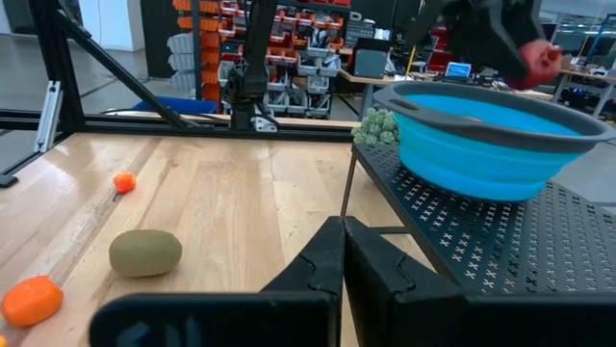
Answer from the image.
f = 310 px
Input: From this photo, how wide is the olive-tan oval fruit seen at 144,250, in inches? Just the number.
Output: 2.0
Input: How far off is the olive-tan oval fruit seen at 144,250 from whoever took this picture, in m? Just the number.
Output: 0.324
